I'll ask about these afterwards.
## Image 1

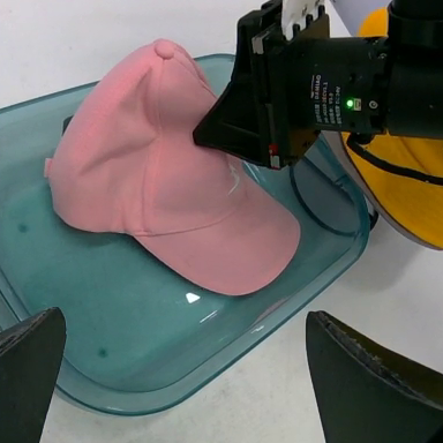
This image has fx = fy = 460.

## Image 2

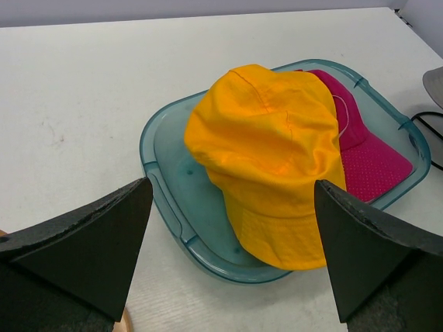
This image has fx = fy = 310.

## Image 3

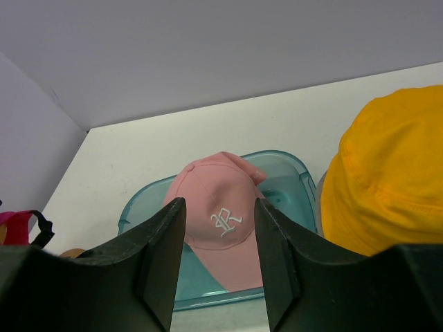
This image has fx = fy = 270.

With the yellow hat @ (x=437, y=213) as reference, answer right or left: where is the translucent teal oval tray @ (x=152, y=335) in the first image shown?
left
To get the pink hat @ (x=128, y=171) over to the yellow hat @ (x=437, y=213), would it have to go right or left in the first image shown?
right
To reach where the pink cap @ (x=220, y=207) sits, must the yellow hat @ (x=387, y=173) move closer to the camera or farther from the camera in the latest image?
farther
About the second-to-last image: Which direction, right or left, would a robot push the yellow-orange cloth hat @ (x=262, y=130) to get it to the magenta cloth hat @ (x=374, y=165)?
right
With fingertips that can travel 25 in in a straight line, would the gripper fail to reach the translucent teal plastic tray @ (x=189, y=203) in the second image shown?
no
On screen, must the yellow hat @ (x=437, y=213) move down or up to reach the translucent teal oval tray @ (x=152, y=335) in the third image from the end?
down
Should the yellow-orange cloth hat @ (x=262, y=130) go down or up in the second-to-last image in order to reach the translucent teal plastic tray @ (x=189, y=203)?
down
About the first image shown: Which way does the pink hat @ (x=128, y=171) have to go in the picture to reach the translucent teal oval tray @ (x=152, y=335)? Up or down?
down
